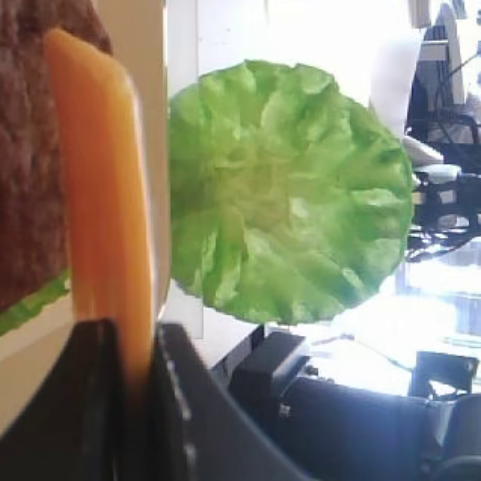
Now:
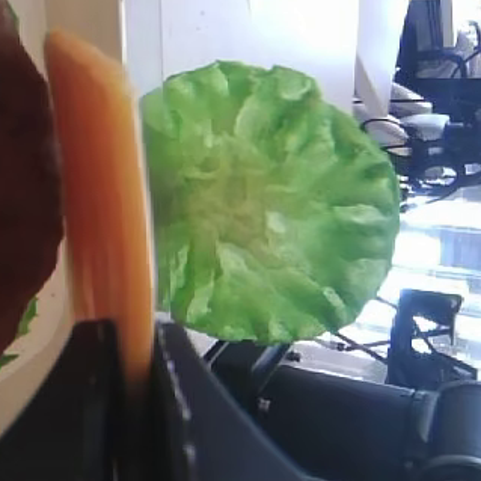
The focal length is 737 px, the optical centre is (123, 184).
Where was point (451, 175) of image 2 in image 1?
[464, 225]
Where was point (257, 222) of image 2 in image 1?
[281, 207]
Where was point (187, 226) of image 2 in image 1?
[216, 213]
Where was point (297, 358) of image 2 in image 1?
[316, 372]
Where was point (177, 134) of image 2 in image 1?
[208, 127]
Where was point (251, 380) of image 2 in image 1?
[272, 386]
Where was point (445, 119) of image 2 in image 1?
[457, 170]
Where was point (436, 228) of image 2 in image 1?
[451, 294]
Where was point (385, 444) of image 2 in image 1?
[402, 449]
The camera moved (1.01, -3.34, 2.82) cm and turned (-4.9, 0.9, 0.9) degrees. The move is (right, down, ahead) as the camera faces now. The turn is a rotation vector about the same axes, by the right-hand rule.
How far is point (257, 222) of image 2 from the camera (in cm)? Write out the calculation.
Same point in image 1: (281, 207)
Lens distortion: small
With the camera's turn undone = (281, 207) rotated by (4.9, -0.9, -0.9) degrees = (269, 142)
Disparity in y = 142 - 222 = -80 px
Pixels from centre = 142 - 184 = -42 px
Depth = (focal length × move down - pixels from centre × move ahead) / disparity = (737 × (-3.34) - (-42) × 2.82) / (-80) = (-2461.58 - (-118.44)) / (-80) = -2343.14 / (-80) = 29.3 cm
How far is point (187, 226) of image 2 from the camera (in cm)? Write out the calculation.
Same point in image 1: (216, 213)
Lens distortion: small
With the camera's turn undone = (216, 213) rotated by (4.9, -0.9, -0.9) degrees = (204, 149)
Disparity in y = 149 - 226 = -77 px
Pixels from centre = 149 - 184 = -35 px
Depth = (focal length × move down - pixels from centre × move ahead) / disparity = (737 × (-3.34) - (-35) × 2.82) / (-77) = (-2461.58 - (-98.7)) / (-77) = -2362.88 / (-77) = 30.7 cm
